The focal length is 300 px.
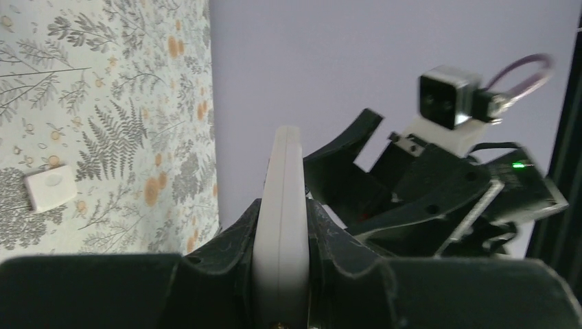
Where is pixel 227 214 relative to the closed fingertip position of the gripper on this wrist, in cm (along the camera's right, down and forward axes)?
(-19.6, 12.3, 75.1)

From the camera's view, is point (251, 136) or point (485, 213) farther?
point (251, 136)

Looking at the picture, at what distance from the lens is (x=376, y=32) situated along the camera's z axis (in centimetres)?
76.2

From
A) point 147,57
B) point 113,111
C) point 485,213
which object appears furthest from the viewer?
point 147,57

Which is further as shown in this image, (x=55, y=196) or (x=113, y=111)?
(x=113, y=111)

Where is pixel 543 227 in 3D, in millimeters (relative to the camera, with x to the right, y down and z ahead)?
(1890, 453, 2192)

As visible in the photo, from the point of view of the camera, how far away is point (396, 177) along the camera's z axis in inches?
10.41

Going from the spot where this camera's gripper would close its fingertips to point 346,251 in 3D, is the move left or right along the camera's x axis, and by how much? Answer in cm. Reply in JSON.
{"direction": "right", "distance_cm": 1.8}

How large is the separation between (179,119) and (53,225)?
0.328m

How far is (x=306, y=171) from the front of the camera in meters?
0.257

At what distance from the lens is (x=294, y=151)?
0.146m

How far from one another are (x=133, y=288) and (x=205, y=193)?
0.744m

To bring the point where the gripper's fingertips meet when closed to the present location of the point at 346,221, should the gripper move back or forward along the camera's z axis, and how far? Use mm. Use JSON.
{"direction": "forward", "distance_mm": 122}

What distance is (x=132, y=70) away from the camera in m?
0.403

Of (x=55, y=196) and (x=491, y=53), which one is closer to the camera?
(x=55, y=196)

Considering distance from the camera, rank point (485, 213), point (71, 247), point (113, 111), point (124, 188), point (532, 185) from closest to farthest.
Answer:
point (532, 185) → point (485, 213) → point (71, 247) → point (113, 111) → point (124, 188)

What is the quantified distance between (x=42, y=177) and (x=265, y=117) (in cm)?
60.4

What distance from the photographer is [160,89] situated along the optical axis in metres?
0.490

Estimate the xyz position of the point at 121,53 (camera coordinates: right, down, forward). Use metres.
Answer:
(-0.221, -0.147, 0.377)

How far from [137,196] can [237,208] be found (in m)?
0.479

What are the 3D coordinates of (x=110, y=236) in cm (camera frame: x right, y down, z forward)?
(-22.6, 8.6, 36.3)

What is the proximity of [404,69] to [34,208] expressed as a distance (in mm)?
801

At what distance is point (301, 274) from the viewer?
80mm

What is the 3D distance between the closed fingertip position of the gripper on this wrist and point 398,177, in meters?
0.150

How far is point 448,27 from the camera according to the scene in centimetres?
75.1

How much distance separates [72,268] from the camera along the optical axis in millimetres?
33

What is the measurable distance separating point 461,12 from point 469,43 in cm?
7.9
